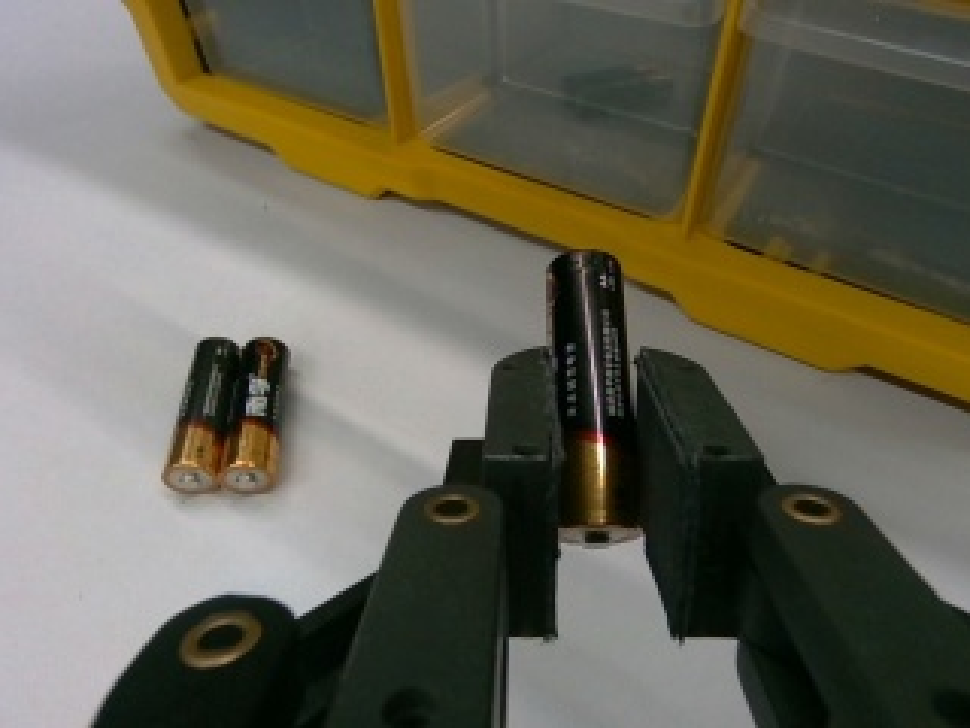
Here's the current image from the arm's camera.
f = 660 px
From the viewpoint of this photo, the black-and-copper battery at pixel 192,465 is 16.9 centimetres away.
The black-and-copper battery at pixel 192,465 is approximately 1.3 centimetres in width.
